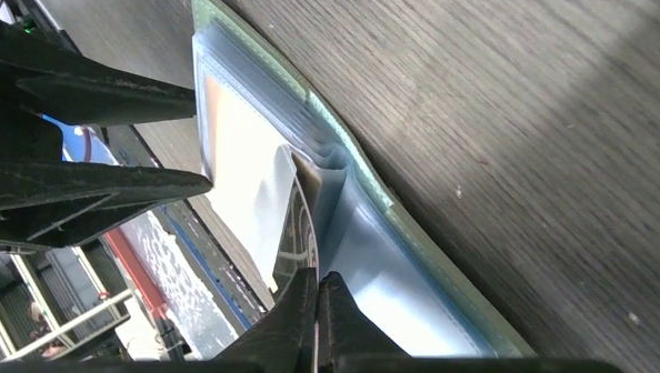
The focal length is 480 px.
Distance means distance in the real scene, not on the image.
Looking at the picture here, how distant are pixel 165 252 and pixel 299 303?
444mm

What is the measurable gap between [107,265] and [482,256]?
4255mm

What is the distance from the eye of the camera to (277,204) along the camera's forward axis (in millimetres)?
162

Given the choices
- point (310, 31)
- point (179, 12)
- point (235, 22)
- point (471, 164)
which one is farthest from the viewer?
point (179, 12)

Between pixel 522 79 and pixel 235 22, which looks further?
pixel 235 22

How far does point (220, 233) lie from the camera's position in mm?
311

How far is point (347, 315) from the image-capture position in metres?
0.100

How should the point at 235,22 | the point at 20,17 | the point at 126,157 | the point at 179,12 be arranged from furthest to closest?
the point at 20,17
the point at 126,157
the point at 179,12
the point at 235,22

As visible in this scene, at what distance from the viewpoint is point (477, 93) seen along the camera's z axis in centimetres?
9.9

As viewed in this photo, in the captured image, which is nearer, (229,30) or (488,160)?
(488,160)

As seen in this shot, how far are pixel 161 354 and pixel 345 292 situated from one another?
100.9 cm

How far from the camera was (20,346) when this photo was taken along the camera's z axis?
330.2 centimetres

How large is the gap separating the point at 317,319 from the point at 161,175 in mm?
114

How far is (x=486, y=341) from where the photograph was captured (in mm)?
120

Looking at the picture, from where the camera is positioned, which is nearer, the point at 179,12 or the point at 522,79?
the point at 522,79

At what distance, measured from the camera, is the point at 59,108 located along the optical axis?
204 millimetres

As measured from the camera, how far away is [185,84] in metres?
0.233

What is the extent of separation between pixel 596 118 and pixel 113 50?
0.300m

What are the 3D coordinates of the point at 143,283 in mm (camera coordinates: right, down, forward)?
(-298, 156, 757)

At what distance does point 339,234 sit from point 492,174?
0.182ft

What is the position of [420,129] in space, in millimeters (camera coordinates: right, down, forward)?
(22, -14, 117)

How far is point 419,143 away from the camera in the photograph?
4.71 inches

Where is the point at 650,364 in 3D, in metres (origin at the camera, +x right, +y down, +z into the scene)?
(0.065, 0.036, 0.094)
